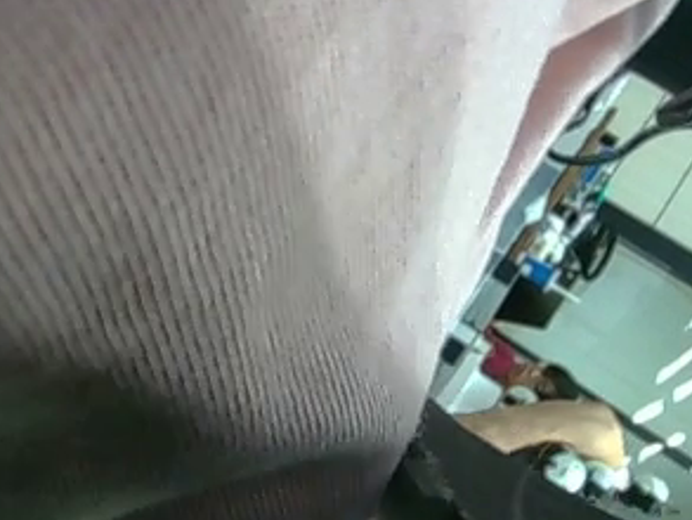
For my depth test, please say which of the point at [284, 341] and the point at [530, 254] is the farther object. point at [530, 254]
Which is closer to where the photo was taken from, the point at [275, 445] or the point at [62, 256]? point at [62, 256]
Is the point at [100, 187] nearer to the camera than the point at [315, 391], or the other way round? point at [100, 187]
The point at [100, 187] and the point at [244, 1]: distance, in centimeters? Round it. Just the number. 2
